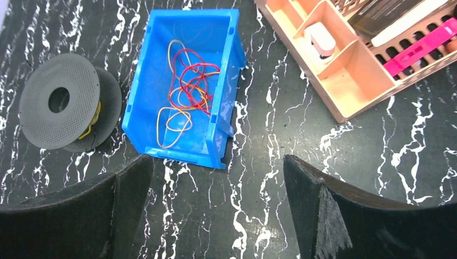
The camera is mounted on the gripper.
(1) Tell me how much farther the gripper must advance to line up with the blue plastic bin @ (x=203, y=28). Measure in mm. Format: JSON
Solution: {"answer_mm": 306}
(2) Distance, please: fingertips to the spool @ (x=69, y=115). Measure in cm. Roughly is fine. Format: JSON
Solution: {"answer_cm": 43}
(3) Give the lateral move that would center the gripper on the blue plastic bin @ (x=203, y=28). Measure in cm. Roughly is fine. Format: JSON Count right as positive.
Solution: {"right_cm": -3}
